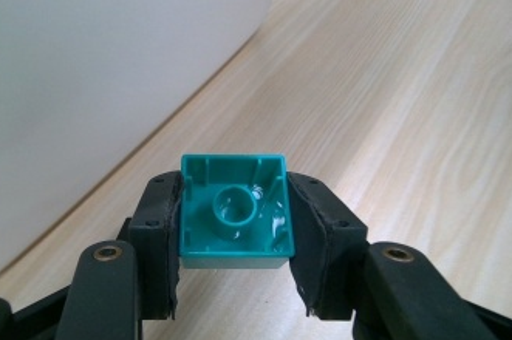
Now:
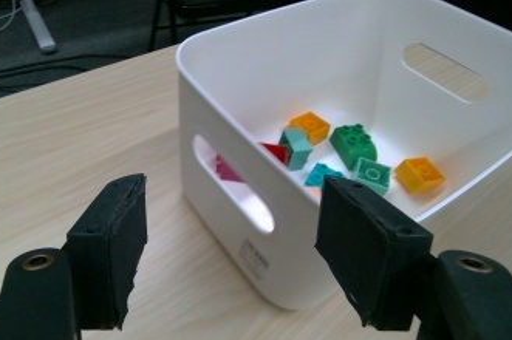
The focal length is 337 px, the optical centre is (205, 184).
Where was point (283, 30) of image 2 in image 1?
out of view
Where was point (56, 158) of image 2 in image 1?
out of view
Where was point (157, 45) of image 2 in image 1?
out of view
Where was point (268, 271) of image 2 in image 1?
out of view
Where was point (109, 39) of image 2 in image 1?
out of view
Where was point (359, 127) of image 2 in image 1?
out of view
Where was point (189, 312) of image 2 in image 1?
out of view
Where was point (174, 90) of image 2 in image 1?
out of view
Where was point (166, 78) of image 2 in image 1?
out of view
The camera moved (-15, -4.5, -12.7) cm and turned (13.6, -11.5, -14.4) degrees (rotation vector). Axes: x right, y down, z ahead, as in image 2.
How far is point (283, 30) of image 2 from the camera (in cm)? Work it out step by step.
Same point in image 1: out of view, so can't triangulate
Depth by eye: about 28.2 cm
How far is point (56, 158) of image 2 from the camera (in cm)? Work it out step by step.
Same point in image 1: out of view, so can't triangulate
Depth by eye: about 35.0 cm
